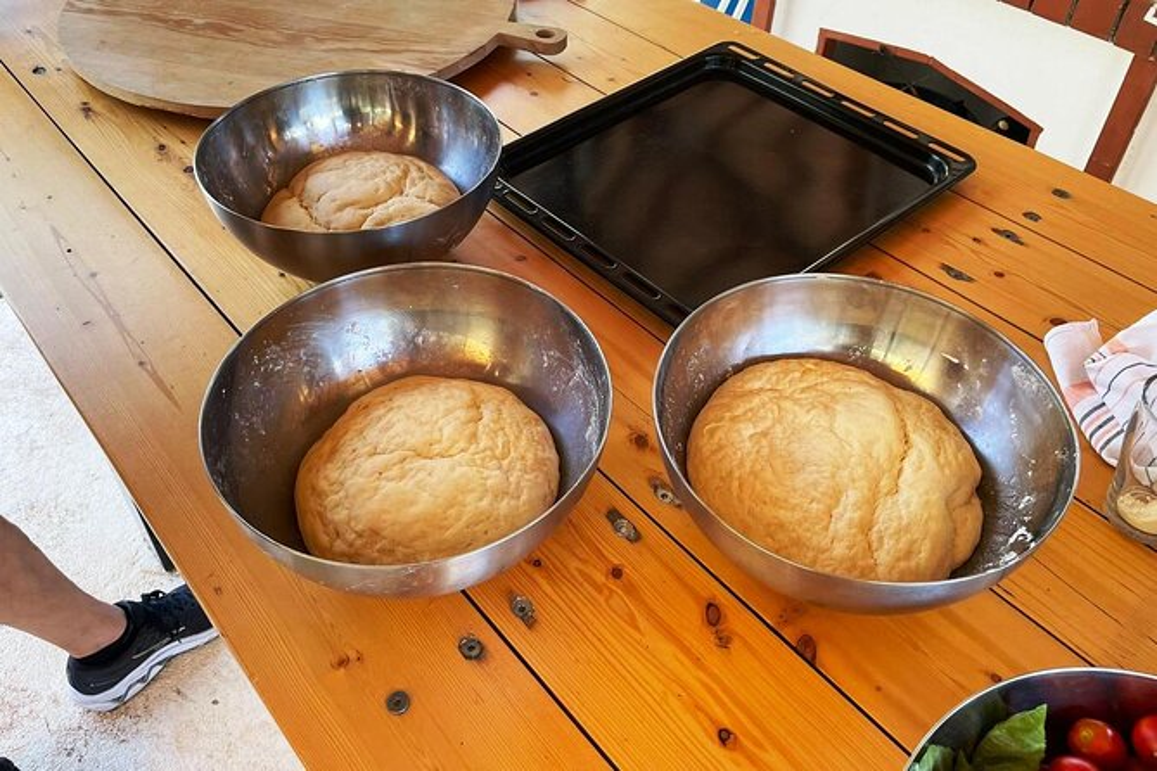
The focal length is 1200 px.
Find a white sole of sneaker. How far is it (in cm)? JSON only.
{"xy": [139, 675], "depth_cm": 137.7}
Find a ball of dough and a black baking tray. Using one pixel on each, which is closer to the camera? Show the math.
Ball of dough: at (836, 472), depth ≈ 86.5 cm
Black baking tray: at (720, 178), depth ≈ 115.9 cm
Comparison: 86.5 < 115.9
Answer: ball of dough
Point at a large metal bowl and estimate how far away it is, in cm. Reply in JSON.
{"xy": [903, 360], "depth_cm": 95.1}
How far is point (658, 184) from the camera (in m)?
1.153
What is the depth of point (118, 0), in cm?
138.7
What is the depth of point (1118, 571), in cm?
86.9
